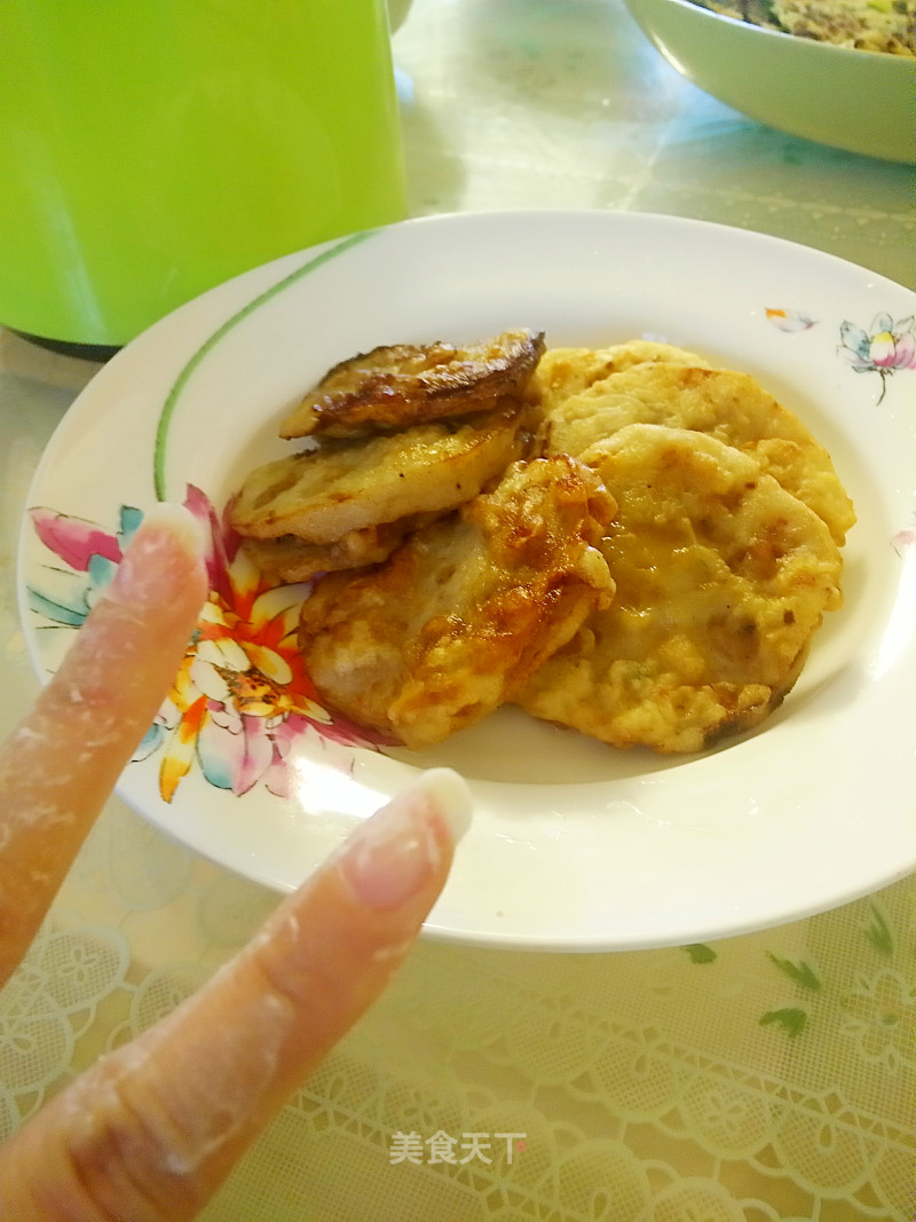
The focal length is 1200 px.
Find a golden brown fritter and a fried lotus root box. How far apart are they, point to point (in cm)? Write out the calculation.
Golden brown fritter: at (692, 598), depth: about 28.2 cm
Fried lotus root box: at (463, 606), depth: about 27.0 cm
Difference in the image plane: about 5.4 cm
Depth difference = 28.2 - 27.0 = 1.2 cm
Distance = sqrt(difference in the image plane^2 + depth difference^2) = sqrt(5.4^2 + 1.2^2) = 5.5 cm
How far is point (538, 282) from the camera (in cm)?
35.1
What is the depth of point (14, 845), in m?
0.180
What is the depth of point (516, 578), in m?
0.269
